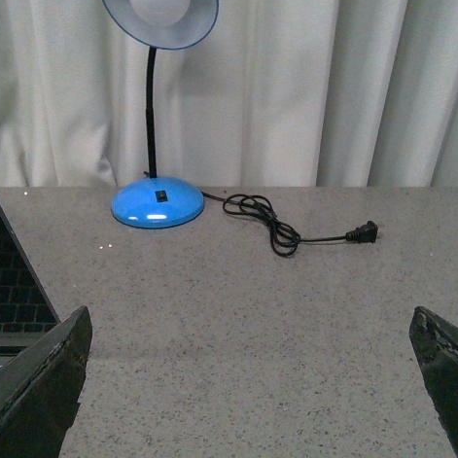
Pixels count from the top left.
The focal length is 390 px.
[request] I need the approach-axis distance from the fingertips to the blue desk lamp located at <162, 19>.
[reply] 358 mm
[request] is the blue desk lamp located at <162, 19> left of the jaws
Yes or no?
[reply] Yes
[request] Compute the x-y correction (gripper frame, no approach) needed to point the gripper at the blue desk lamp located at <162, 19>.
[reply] 57 mm left, 59 mm up
